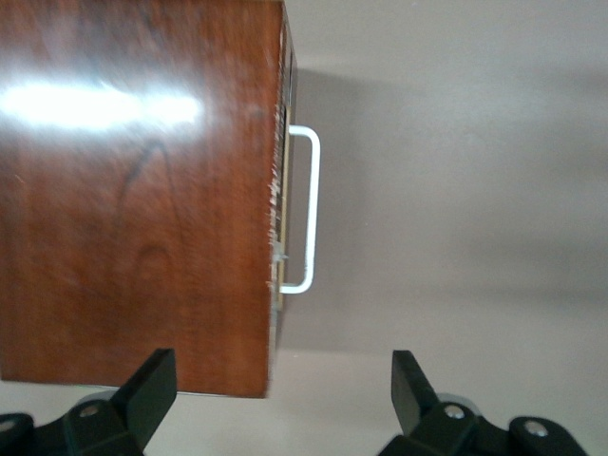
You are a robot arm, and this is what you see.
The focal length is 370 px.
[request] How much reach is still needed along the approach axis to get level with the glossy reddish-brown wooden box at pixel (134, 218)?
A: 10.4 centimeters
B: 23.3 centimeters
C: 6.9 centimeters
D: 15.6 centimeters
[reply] D: 15.6 centimeters
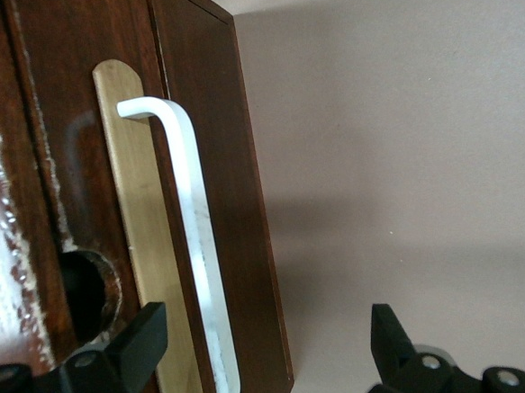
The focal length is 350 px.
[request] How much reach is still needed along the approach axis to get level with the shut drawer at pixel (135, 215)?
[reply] 0.6 centimeters.
